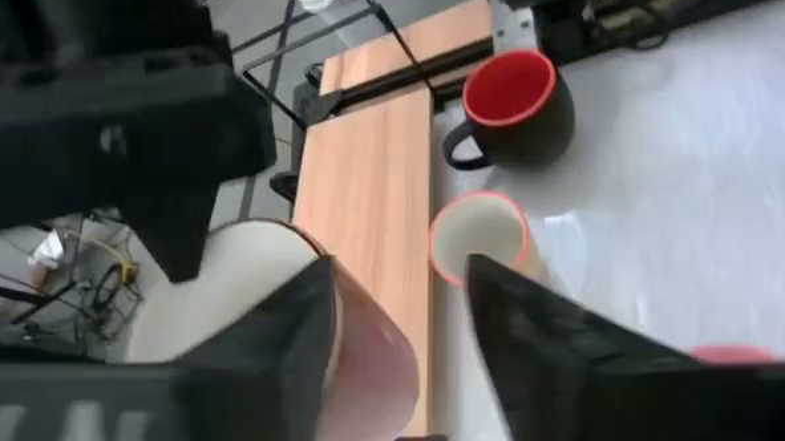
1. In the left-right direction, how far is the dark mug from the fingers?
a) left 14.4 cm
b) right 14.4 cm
b) right 14.4 cm
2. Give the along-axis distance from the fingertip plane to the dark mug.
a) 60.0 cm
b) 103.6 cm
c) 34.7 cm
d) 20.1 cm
c) 34.7 cm
